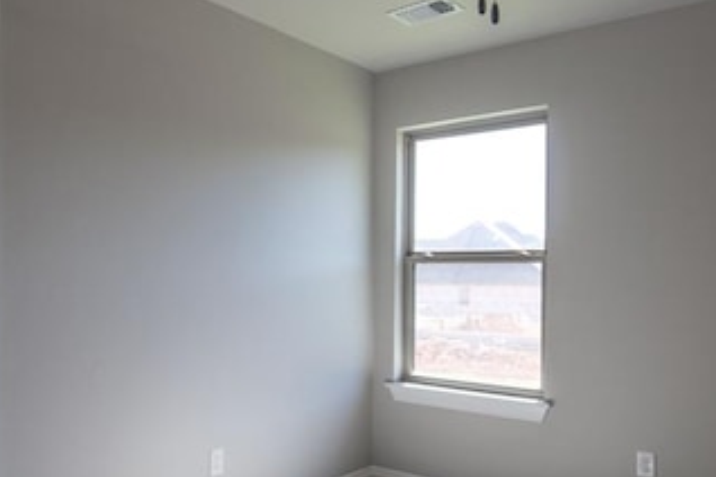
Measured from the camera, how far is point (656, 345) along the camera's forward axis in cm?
333

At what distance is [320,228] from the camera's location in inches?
151

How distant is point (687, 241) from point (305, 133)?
6.39ft

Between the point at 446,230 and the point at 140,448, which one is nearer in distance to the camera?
the point at 140,448

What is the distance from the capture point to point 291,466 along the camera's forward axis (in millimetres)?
3574

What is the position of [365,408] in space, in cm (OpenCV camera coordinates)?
(4, 105, 418)

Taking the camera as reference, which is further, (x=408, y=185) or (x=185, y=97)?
(x=408, y=185)

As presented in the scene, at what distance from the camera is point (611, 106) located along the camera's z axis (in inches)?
137

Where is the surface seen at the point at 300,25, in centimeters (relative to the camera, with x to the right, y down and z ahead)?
(-30, -108, 351)

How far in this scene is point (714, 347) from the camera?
10.5 ft

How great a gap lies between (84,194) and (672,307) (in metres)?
2.67

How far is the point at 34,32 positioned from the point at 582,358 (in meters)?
2.89

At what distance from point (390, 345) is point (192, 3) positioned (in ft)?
7.36

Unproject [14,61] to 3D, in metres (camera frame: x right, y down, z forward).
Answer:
(-1.25, -0.64, 2.40)

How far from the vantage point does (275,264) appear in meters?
3.52

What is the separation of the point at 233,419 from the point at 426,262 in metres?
1.54

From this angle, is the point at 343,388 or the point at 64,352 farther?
the point at 343,388

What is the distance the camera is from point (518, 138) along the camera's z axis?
385 centimetres

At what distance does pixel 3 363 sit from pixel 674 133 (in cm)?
305

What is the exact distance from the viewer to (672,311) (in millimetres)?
3307

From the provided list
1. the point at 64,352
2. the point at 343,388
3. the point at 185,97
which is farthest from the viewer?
the point at 343,388

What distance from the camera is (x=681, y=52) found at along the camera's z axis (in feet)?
10.9

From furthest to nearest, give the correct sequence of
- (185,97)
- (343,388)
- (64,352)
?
(343,388), (185,97), (64,352)
